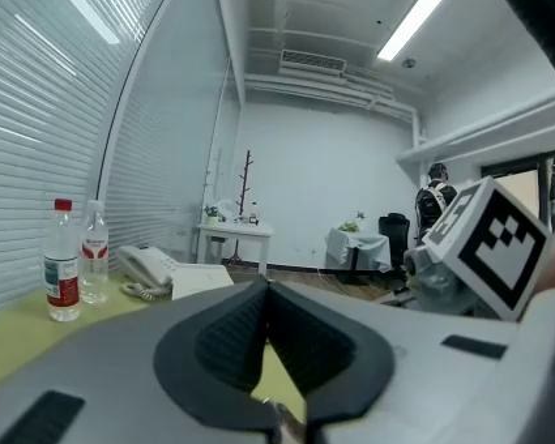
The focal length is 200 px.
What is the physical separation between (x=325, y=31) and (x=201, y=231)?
3.041 metres

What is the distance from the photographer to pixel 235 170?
287.2cm

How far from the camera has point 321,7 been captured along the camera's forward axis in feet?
5.075

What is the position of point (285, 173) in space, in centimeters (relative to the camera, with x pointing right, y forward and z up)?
(12.7, 297.5, 75.5)

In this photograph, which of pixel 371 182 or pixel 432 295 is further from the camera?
pixel 371 182

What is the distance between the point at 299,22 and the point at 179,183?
273.5 cm

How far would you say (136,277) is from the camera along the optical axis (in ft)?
1.555

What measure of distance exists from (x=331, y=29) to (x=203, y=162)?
2.589m

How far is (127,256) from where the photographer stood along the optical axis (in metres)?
0.487

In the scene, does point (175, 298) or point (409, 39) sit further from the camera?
point (409, 39)

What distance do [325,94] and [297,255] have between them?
2.568m

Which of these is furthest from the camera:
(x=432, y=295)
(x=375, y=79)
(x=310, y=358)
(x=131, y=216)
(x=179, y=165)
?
(x=375, y=79)

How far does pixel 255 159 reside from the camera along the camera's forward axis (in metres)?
2.895

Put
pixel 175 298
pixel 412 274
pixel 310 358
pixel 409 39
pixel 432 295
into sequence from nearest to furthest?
1. pixel 310 358
2. pixel 432 295
3. pixel 412 274
4. pixel 175 298
5. pixel 409 39

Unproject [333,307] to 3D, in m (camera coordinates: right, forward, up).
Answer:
(0.024, 0.081, -0.037)

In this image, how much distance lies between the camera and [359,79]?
244.0 cm

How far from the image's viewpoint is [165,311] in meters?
0.070

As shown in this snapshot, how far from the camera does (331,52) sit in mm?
2326

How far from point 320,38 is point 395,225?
316.1cm

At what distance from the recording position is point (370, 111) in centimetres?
301.3

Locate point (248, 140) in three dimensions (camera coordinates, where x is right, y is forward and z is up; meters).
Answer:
(-0.442, 2.849, 1.265)

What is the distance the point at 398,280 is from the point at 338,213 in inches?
59.47
